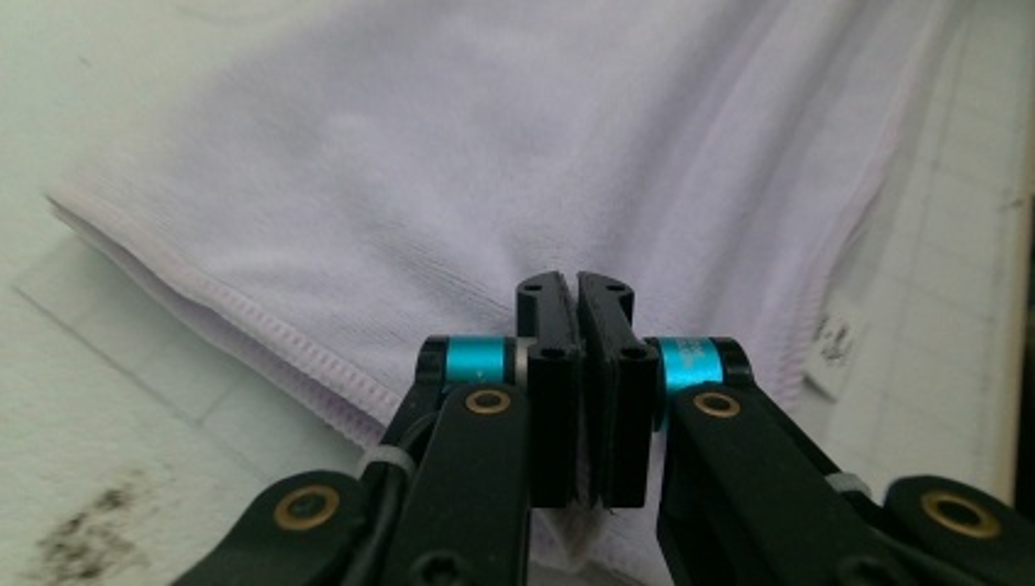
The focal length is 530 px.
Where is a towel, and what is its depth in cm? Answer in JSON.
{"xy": [447, 147], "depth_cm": 17.2}
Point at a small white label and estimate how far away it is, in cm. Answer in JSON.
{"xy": [843, 321], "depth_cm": 14.8}
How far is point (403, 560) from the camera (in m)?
0.047
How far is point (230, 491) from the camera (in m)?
0.115
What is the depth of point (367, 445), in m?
0.099
